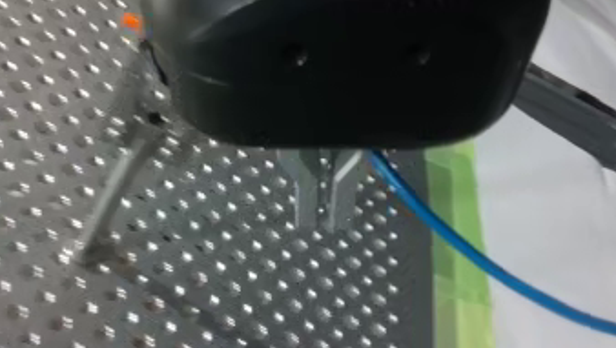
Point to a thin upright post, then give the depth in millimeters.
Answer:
[113,195], 226 millimeters

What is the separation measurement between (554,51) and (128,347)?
57.9cm

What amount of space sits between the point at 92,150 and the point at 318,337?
0.546 feet

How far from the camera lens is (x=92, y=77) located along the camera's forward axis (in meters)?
0.325

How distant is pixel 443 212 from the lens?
423 mm

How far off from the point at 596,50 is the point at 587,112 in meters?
0.135

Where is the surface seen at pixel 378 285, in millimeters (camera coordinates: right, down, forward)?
(45, 72, 360)

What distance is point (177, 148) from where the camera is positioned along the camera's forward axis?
19.3cm

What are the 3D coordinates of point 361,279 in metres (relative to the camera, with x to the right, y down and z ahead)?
(0.035, 0.068, 0.356)

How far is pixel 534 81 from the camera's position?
0.603 meters

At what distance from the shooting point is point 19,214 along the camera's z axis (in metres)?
0.267

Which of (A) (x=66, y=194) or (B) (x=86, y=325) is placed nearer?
(B) (x=86, y=325)

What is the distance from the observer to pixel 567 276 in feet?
1.527

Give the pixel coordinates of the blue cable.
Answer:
(474, 259)

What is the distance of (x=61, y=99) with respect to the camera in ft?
1.018

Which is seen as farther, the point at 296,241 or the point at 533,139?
the point at 533,139

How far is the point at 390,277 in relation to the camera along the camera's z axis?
1.207 feet

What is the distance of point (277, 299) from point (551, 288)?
0.245 meters

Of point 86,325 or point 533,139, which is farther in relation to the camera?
point 533,139
